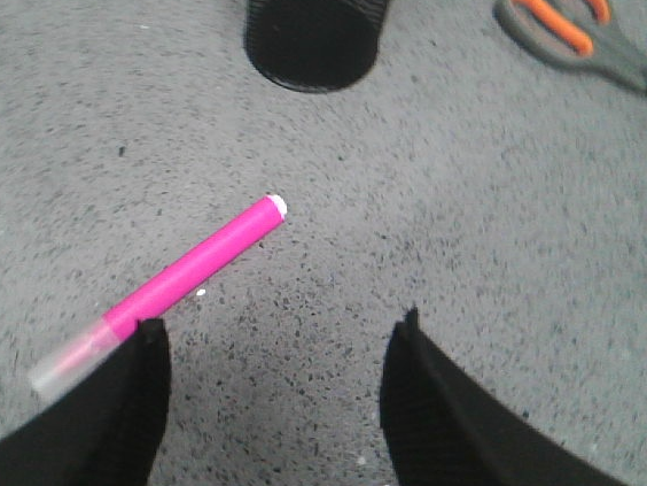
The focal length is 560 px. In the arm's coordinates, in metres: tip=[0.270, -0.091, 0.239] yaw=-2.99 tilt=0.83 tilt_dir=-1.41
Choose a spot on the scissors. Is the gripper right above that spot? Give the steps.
Scissors: at (568, 27)
Spot straight below the gripper: (273, 427)
Error right in the image ≈ 0.176 m
Error up in the image ≈ 0.234 m
Image right, in the arm's axes = (cos(yaw), sin(yaw)) = (cos(-2.99), sin(-2.99)) = (-0.989, -0.151)
Image up, in the arm's axes = (-sin(yaw), cos(yaw)) = (0.151, -0.989)
Move = error right × image right + error up × image up = 0.176 × (-0.989, -0.151) + 0.234 × (0.151, -0.989) = (-0.139, -0.258) m
Goal = tip + move = (0.270, -0.091) + (-0.139, -0.258) = (0.131, -0.349) m
Length of the move = √((-0.139)² + (-0.258)²) = 0.293 m
Lined up (within 0.02 m)? 0.293 ≥ 0.02, so no
